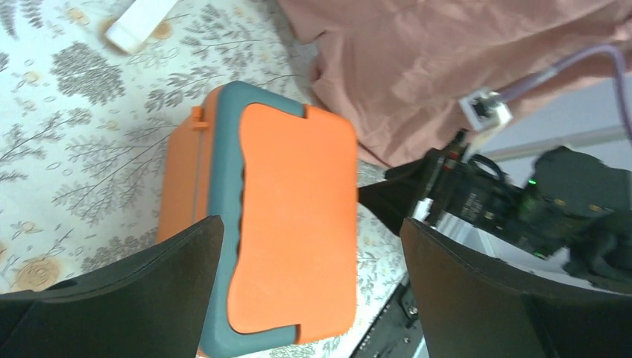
[request] How far forward of the tool tip is the pink garment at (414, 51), along the tool axis, in cm? A rough figure will do. Format: JSON
[reply] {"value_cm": 28}
[request] Compared with the jaws, is the pink garment on the left or the right? Format: JSON
[reply] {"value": "right"}
